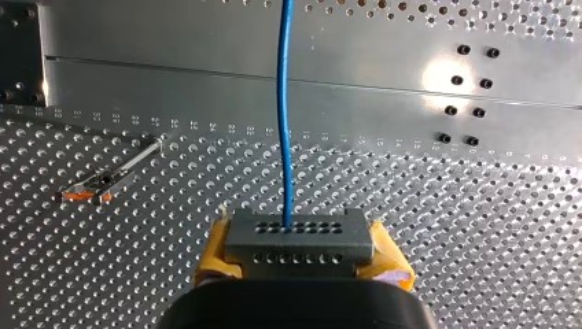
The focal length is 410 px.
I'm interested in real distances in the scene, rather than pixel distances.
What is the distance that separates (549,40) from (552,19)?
1.9 centimetres

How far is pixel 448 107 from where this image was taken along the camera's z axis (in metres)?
0.431

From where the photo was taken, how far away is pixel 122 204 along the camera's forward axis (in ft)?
1.517

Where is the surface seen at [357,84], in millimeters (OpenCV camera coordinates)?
(66, -94, 424)

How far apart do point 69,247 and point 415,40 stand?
441 mm

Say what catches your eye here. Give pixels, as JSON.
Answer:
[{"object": "small grey perforated connector block", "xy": [299, 236]}]

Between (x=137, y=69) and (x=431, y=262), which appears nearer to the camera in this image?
(x=137, y=69)

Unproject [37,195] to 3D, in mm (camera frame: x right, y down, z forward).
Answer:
(-283, 21, 461)

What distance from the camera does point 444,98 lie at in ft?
1.408

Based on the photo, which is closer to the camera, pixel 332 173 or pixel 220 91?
pixel 220 91

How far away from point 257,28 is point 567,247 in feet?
1.415

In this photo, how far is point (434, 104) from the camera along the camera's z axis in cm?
43.1

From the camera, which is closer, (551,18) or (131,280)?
(551,18)

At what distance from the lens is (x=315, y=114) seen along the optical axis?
0.433m

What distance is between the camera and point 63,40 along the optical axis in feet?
1.344

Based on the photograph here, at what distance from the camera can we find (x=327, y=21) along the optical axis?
405mm

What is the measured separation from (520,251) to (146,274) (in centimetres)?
44.0

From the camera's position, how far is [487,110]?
17.06 inches
